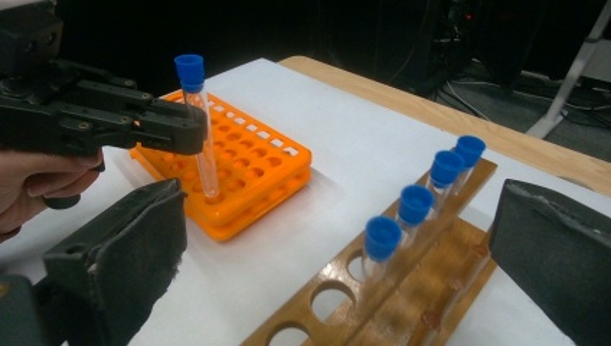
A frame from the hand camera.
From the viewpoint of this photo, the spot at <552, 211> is 7.0 cm away.
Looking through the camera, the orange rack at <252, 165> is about 30.7 cm away.
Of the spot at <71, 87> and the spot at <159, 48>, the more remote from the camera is the spot at <159, 48>.
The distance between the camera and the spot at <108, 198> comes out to 35.2 cm.
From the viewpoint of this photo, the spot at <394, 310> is 22.5 cm away.
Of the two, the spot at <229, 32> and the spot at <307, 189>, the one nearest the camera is the spot at <307, 189>.
